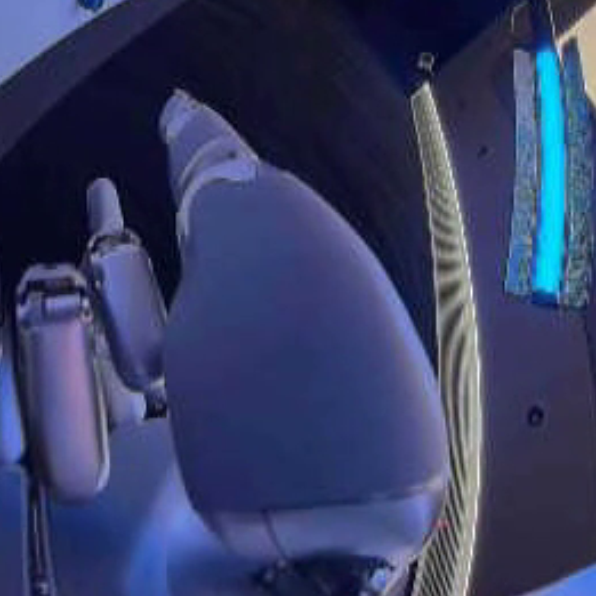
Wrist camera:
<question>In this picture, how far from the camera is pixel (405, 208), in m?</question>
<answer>Maybe 2.164 meters.</answer>
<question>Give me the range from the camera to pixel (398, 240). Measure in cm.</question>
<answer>Depth: 194.1 centimeters.</answer>
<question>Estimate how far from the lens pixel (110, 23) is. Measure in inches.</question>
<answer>I'd say 10.5 inches.</answer>
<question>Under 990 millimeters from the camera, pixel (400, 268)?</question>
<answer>nope</answer>
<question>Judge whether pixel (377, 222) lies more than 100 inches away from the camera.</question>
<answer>nope</answer>
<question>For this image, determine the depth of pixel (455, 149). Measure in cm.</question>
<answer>254.2 centimeters, roughly.</answer>
